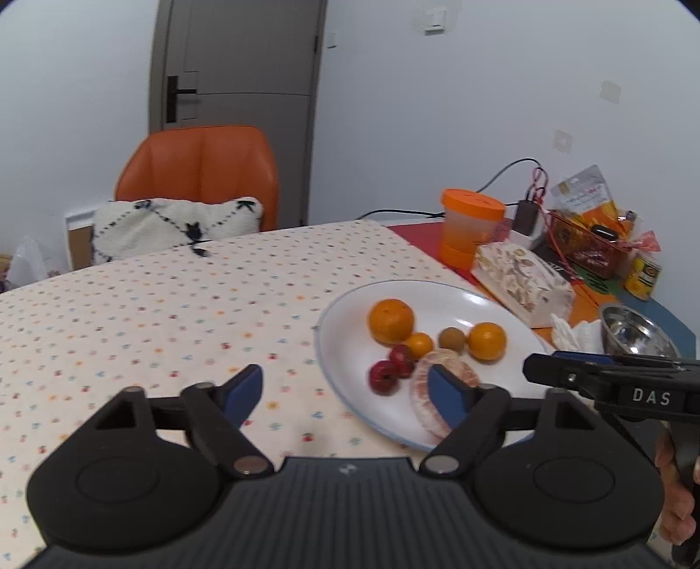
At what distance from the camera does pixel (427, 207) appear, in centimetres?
Estimated at 111.5 centimetres.

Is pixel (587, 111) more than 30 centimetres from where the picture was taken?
Yes

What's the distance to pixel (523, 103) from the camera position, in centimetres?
Around 69.4 centimetres.

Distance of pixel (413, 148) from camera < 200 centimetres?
Yes

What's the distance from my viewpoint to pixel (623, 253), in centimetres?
50.7 centimetres, roughly.

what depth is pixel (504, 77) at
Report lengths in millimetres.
710 millimetres or so.

